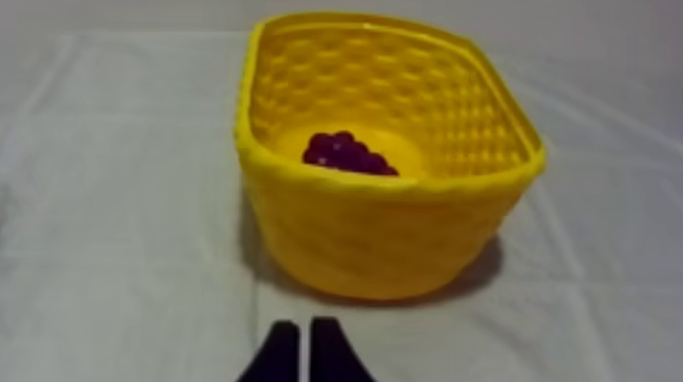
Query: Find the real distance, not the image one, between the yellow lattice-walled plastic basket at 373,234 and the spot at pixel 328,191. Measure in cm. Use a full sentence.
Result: The estimated distance from the spot at pixel 328,191 to the yellow lattice-walled plastic basket at 373,234 is 3.9 centimetres.
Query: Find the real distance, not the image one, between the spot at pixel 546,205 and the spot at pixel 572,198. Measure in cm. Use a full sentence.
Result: The estimated distance from the spot at pixel 572,198 to the spot at pixel 546,205 is 3.2 centimetres.
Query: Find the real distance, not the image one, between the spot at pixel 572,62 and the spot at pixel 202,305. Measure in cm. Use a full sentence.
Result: The estimated distance from the spot at pixel 202,305 to the spot at pixel 572,62 is 58.3 centimetres.
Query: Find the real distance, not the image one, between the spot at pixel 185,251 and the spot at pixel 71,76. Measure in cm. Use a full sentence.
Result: The estimated distance from the spot at pixel 71,76 to the spot at pixel 185,251 is 29.4 centimetres.
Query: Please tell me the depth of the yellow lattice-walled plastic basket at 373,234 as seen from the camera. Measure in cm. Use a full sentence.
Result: Looking through the camera, the yellow lattice-walled plastic basket at 373,234 is about 28.8 centimetres away.
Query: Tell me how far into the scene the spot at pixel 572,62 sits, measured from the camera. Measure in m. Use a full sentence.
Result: Measured from the camera, the spot at pixel 572,62 is 0.678 metres away.
